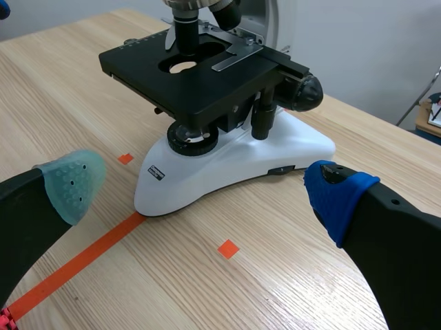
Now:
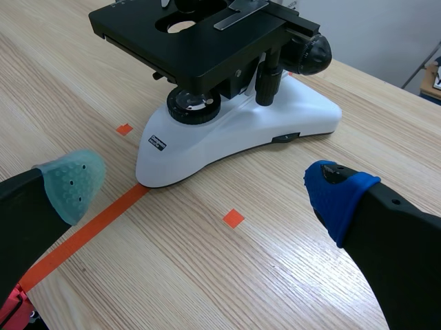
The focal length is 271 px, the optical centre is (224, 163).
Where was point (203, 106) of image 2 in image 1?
[201, 138]
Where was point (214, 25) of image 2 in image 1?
[212, 67]
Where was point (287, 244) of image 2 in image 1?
[281, 277]
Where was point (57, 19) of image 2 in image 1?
[70, 55]
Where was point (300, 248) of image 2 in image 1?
[295, 281]
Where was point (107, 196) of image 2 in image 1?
[104, 223]
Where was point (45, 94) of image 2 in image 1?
[52, 123]
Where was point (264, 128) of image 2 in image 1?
[259, 160]
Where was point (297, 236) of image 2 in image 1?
[291, 268]
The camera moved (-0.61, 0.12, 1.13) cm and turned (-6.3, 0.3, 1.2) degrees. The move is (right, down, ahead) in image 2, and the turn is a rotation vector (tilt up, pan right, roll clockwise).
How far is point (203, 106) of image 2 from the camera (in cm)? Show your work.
Same point in image 1: (201, 138)
Lens distortion: small
Without the rotation = (201, 138) rotated by (6.3, -0.3, -1.2) degrees = (198, 108)
Disparity in x = 198 - 203 = -5 px, too small to triangulate
Depth ~ 32.8 cm
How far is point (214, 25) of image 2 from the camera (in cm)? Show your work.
Same point in image 1: (212, 67)
Lens distortion: small
Without the rotation = (212, 67) rotated by (6.3, -0.3, -1.2) degrees = (208, 32)
Disparity in y = 32 - 25 = 7 px, too small to triangulate
Depth ~ 23.7 cm
